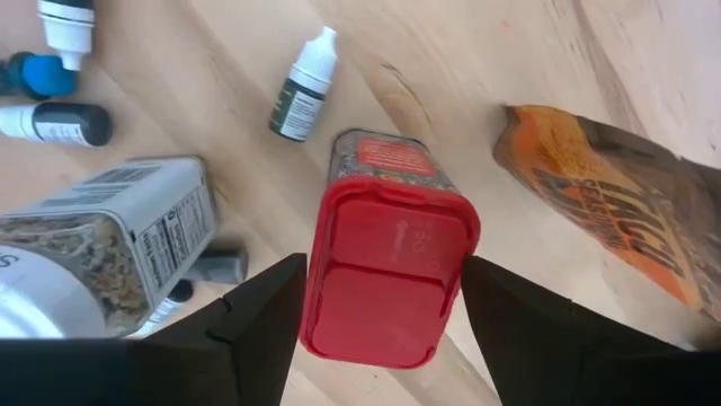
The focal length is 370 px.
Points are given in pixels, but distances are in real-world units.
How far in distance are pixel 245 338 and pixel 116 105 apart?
160mm

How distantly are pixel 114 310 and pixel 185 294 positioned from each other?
94 millimetres

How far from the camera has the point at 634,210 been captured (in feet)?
0.320

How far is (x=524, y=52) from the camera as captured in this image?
0.528ft

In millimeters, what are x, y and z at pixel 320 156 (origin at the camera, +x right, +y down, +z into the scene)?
(-18, -24, 179)

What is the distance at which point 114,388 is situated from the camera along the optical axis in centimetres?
3.4

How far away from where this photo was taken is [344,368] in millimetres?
233

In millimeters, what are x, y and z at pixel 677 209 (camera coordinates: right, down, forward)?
(73, 1, 83)

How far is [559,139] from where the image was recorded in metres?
0.121

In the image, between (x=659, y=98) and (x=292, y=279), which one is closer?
(x=292, y=279)

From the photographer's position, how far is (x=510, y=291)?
7.9 centimetres

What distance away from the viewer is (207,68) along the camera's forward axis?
164 millimetres

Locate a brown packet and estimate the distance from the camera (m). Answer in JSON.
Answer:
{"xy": [608, 226], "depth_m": 0.113}

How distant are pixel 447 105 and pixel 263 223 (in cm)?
11.1

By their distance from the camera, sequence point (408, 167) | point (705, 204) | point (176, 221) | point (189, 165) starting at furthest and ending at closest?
point (189, 165)
point (176, 221)
point (408, 167)
point (705, 204)

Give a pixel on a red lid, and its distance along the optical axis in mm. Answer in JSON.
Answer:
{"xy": [389, 271], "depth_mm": 112}

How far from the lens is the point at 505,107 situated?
0.556 feet

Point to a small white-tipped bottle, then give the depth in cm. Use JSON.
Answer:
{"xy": [304, 90], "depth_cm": 15.4}

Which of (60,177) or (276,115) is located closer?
(276,115)

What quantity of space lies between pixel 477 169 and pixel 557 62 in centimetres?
5.8

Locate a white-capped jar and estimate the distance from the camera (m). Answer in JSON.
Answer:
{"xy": [101, 248], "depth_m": 0.110}
